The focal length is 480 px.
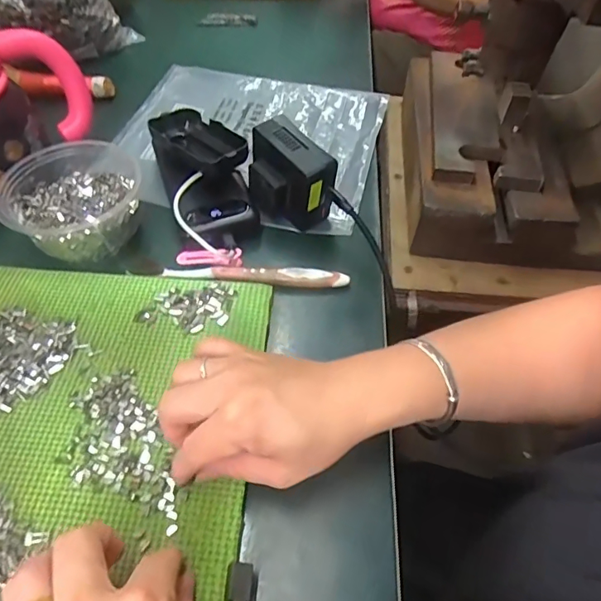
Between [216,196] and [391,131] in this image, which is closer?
[216,196]

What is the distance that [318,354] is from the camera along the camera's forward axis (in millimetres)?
380

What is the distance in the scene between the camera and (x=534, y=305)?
1.079 feet

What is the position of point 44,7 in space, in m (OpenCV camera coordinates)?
(-0.297, -0.340, 0.557)

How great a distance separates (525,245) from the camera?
0.409 metres

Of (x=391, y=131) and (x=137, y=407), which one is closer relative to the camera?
(x=137, y=407)

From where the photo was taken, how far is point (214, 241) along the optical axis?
16.57 inches

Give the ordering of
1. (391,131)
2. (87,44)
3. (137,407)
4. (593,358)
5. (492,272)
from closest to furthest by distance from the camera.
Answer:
1. (593,358)
2. (137,407)
3. (492,272)
4. (391,131)
5. (87,44)

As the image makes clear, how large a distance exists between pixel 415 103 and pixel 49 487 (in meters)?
0.459

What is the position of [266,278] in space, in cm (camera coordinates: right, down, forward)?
(-2.8, -1.8, 39.8)

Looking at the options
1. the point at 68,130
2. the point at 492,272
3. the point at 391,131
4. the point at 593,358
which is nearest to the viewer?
the point at 593,358

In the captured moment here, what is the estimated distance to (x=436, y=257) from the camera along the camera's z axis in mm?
435

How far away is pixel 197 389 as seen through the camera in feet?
0.882

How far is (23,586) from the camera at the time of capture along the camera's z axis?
203mm

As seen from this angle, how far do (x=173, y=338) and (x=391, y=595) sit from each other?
0.222 meters

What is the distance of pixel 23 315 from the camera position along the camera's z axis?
0.375m

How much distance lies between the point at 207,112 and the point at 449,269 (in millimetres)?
348

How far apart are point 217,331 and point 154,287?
0.069 m

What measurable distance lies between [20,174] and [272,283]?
9.12 inches

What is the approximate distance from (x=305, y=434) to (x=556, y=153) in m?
0.364

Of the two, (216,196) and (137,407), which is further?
(216,196)

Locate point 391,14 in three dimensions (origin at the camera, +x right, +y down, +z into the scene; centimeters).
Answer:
(18.1, -57.3, 96.2)

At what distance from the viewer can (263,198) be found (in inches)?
16.98
